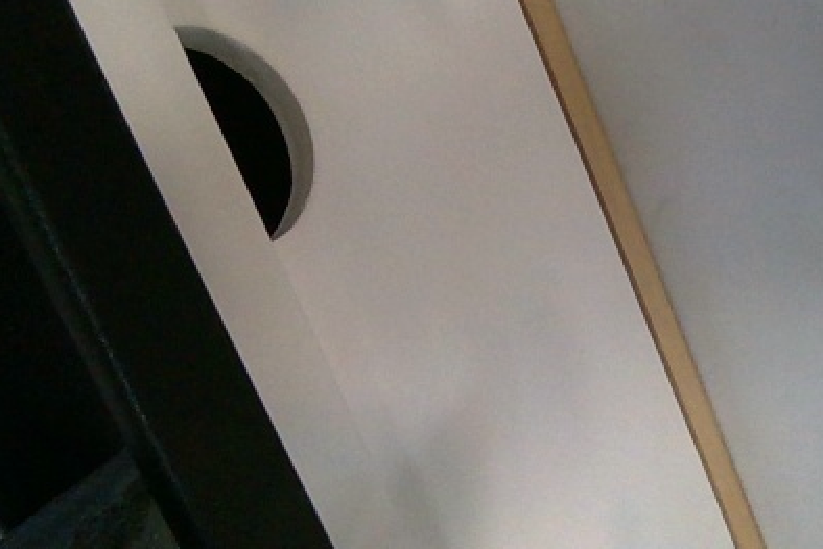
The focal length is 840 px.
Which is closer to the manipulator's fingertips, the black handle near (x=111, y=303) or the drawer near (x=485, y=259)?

Closest is the black handle.

